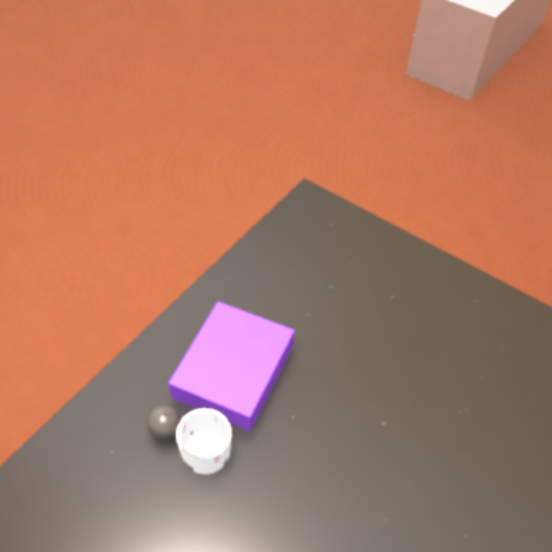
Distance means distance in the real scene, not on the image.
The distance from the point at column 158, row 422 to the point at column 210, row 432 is 9.6 cm.
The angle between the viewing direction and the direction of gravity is 39 deg.
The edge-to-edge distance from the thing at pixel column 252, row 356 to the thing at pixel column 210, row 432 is 2.1 cm.
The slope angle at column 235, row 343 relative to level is 0 deg.
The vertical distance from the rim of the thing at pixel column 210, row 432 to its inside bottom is 6.3 cm.
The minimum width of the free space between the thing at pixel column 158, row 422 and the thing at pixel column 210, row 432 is 0.9 cm.
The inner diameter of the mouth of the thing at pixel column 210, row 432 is 7.5 cm.
